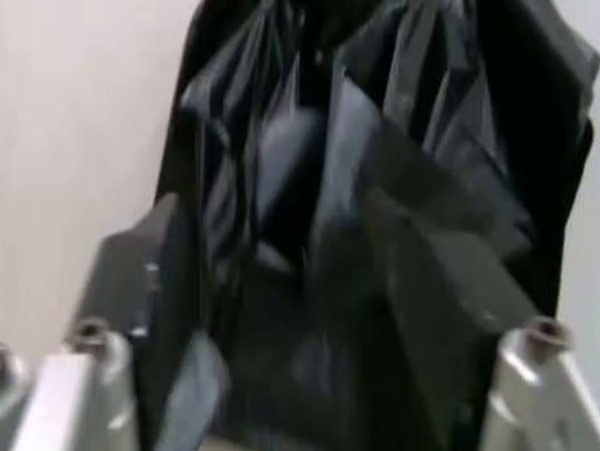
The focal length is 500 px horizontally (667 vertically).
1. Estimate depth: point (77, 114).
Close to 51.1 cm.
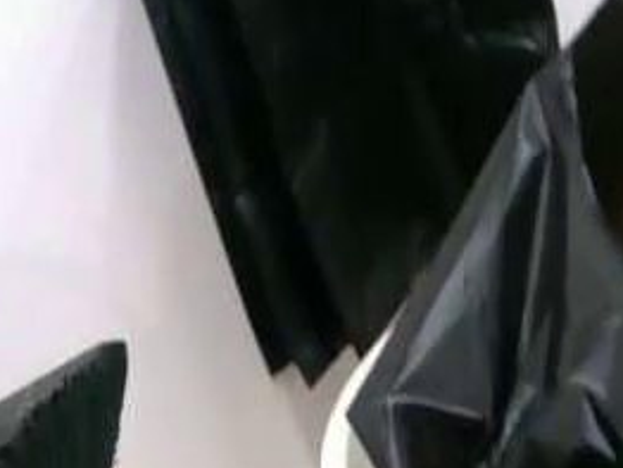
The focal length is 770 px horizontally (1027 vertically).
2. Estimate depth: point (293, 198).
Close to 53.3 cm.
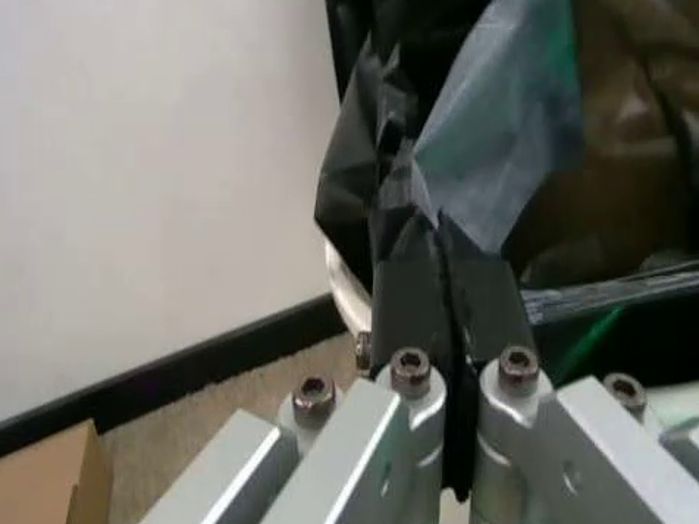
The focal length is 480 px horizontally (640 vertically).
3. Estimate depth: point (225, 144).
Close to 53.7 cm.
